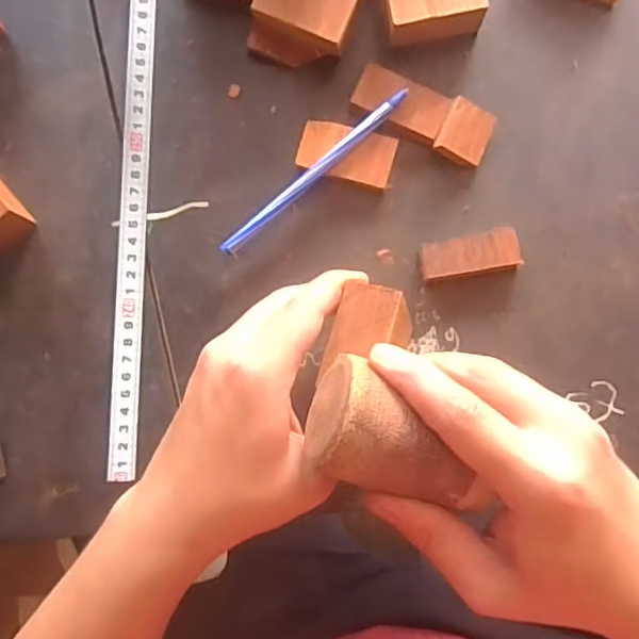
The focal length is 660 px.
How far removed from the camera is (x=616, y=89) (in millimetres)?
385

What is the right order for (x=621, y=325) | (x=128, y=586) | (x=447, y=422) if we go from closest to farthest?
(x=447, y=422), (x=128, y=586), (x=621, y=325)

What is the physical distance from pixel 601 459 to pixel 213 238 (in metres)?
0.241

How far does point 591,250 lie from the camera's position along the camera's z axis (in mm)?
379

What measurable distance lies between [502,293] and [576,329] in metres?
0.047

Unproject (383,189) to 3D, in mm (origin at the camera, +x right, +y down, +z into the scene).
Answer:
(38, -77, 386)

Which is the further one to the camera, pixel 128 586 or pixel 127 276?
pixel 127 276

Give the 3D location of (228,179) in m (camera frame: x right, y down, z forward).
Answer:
(-0.054, -0.084, 0.392)

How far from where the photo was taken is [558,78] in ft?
1.274

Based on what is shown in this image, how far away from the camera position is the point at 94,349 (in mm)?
384

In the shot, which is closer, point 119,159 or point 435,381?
point 435,381

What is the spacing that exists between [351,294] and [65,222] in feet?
0.624

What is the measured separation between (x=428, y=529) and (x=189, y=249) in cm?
21.3

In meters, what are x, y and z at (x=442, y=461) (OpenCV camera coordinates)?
(0.048, 0.056, 0.259)

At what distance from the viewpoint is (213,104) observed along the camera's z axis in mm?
396

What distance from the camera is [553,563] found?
0.246m

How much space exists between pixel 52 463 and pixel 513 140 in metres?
0.330

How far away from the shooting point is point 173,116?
39.6cm

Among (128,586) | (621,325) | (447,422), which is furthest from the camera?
(621,325)

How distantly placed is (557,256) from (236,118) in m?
0.205

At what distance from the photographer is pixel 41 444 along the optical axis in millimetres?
385

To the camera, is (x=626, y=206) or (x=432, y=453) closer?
(x=432, y=453)

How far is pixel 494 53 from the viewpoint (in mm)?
392
